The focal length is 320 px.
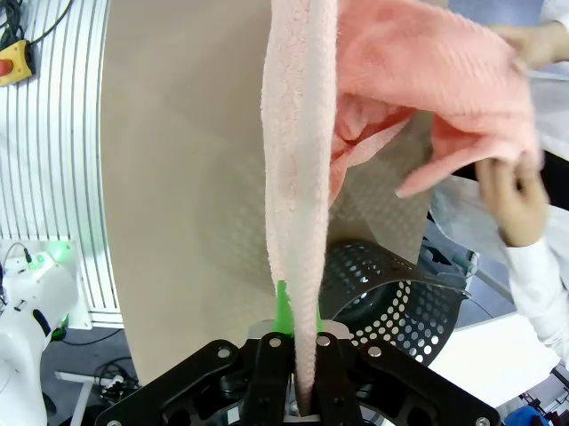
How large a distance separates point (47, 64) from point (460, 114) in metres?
0.736

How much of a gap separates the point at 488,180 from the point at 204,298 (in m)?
0.491

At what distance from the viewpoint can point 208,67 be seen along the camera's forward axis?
44.0 centimetres

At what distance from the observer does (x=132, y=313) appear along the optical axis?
543 millimetres

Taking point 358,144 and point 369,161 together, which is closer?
point 358,144

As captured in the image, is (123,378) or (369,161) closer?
(369,161)

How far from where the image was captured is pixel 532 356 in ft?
3.202

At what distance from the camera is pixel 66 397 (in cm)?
163.0

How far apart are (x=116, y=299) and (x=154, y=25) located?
23.46 inches

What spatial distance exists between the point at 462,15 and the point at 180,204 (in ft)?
5.835

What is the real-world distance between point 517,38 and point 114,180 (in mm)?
593

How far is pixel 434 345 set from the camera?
48.8cm

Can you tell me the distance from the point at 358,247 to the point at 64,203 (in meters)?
0.609

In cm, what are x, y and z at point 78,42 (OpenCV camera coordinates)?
(-41.9, -35.8, 48.1)

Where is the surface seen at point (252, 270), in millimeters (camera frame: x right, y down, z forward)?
(-60, 91, 563)

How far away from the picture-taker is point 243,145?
489 millimetres

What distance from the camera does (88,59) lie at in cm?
50.0

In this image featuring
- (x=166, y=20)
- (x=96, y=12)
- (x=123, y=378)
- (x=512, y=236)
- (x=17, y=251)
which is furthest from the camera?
(x=123, y=378)

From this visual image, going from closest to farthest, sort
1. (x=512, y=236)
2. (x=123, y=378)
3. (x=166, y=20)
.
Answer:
1. (x=512, y=236)
2. (x=166, y=20)
3. (x=123, y=378)

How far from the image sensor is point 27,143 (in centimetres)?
51.9

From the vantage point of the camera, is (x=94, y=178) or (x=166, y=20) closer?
(x=166, y=20)

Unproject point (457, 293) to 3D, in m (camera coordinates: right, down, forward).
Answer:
(0.249, 0.108, 0.414)

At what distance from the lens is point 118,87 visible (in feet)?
1.374
